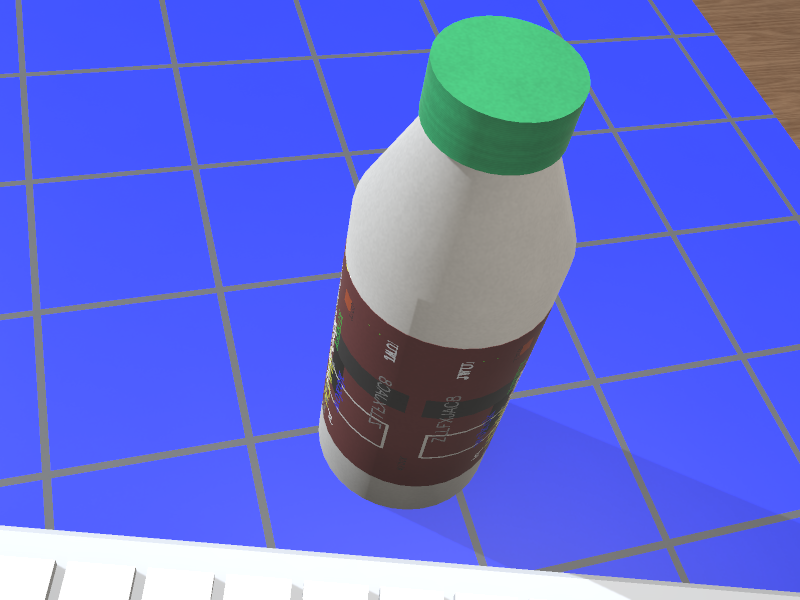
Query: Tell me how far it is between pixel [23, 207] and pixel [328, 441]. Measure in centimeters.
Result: My estimate is 14 cm.
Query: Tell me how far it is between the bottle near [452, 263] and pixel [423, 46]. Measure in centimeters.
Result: My estimate is 23 cm.
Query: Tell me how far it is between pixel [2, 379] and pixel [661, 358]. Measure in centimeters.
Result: My estimate is 21 cm.
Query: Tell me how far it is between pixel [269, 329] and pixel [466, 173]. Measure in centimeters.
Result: My estimate is 13 cm.
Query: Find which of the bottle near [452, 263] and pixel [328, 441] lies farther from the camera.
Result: I'd go with pixel [328, 441].
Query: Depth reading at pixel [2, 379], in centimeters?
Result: The camera is 27 cm from pixel [2, 379].
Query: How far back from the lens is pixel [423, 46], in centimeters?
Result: About 39 cm.
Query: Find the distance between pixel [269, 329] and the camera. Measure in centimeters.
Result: 29 cm.
